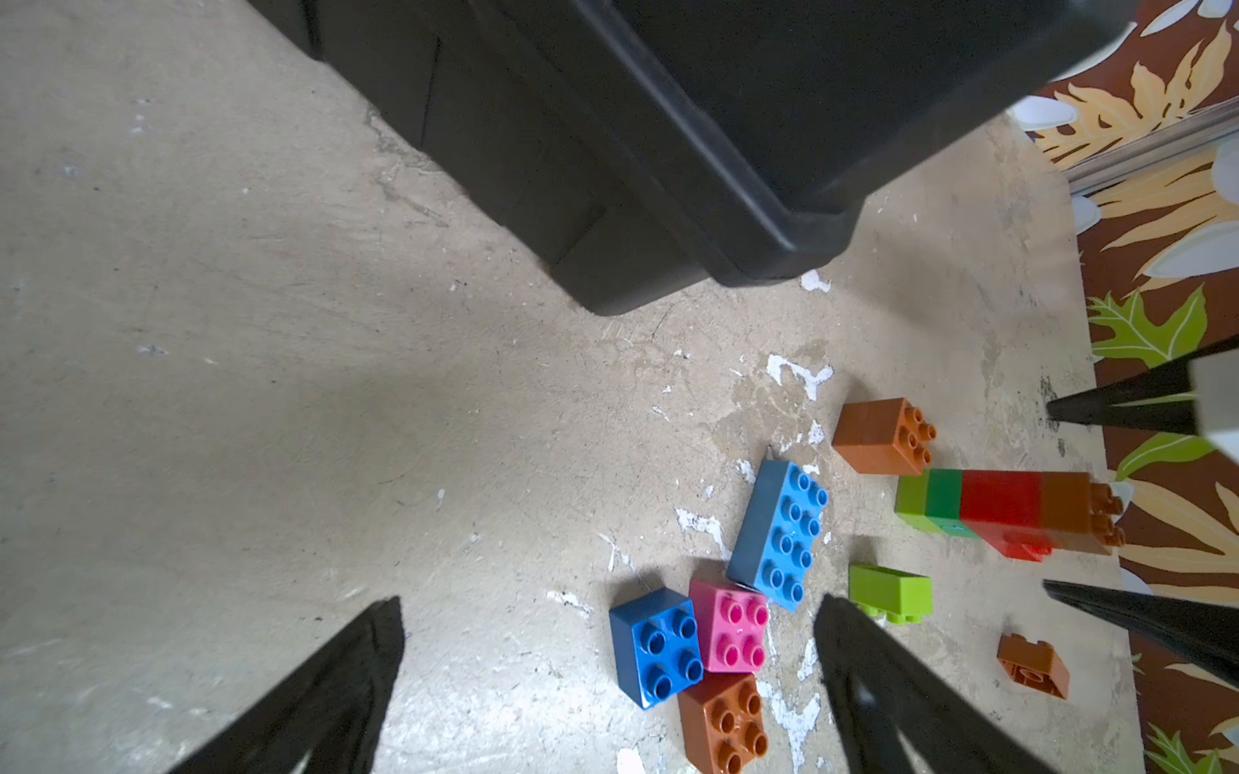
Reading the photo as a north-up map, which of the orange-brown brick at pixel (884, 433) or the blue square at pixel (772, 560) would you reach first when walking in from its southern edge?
The blue square

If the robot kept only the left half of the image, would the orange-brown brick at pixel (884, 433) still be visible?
No

